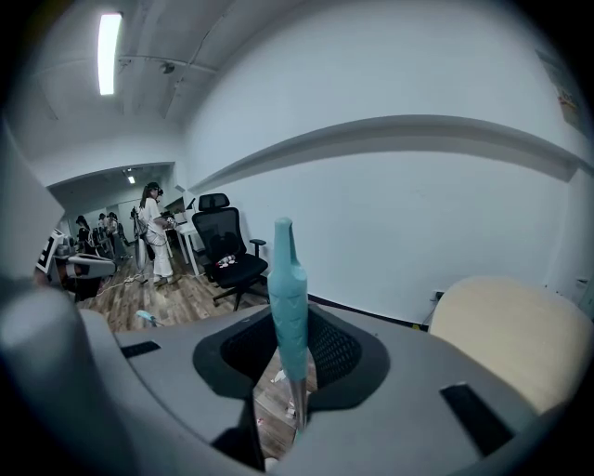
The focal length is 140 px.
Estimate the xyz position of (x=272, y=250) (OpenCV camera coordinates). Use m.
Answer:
(-0.256, 0.152, 1.556)

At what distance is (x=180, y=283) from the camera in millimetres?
1790

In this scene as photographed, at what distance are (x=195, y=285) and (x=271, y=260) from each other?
126.1 centimetres

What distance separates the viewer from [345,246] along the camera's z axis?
103.8 cm

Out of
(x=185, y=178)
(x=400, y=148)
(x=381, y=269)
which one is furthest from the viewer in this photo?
(x=185, y=178)

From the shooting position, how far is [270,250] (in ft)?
5.166

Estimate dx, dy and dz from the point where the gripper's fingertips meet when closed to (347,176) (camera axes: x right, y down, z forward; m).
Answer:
(0.361, -0.464, 0.767)

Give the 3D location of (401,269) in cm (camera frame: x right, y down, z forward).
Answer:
(73.7, 22.3, 82.7)

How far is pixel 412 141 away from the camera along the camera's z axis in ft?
1.889

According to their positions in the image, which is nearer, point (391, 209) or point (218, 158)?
point (391, 209)

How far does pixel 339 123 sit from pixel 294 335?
3.180 feet

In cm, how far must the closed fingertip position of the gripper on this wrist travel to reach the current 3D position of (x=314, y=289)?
135.9

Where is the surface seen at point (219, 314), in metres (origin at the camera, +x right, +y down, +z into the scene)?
(-0.791, 0.812, 1.257)

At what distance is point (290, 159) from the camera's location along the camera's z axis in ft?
3.548

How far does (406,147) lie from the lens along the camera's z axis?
60.6cm

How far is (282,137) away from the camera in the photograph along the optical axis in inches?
35.59

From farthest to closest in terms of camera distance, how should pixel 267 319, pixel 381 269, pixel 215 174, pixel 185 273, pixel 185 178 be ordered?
pixel 185 178 → pixel 185 273 → pixel 215 174 → pixel 381 269 → pixel 267 319

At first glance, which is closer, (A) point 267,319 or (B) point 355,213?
(A) point 267,319

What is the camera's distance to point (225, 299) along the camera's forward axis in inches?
58.51

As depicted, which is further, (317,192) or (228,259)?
(228,259)

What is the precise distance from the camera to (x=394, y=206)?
2.483 feet

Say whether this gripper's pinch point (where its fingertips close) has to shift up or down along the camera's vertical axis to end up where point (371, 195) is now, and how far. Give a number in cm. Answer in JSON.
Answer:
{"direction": "up", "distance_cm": 31.9}

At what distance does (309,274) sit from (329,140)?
115.4 cm

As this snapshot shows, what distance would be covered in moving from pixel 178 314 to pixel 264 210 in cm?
154.3

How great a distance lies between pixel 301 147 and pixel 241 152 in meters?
0.606

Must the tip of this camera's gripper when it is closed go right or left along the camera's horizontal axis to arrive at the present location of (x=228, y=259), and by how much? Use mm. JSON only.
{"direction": "left", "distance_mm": 720}

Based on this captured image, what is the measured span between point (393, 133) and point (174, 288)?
9.675 feet
